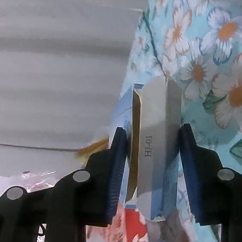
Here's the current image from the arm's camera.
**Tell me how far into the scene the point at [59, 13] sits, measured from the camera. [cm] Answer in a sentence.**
Relative to the camera, the point at [59, 13] sits at a depth of 98.0 centimeters.

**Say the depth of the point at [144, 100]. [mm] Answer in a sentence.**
The camera sees the point at [144, 100] at a depth of 114 millimeters.

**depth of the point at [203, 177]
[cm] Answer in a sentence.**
The distance from the camera to the point at [203, 177] is 7.9 centimeters.

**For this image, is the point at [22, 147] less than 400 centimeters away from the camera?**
Yep

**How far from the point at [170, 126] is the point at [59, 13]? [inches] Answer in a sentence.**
The straight-line distance between the point at [59, 13] and the point at [170, 126] is 41.7 inches.

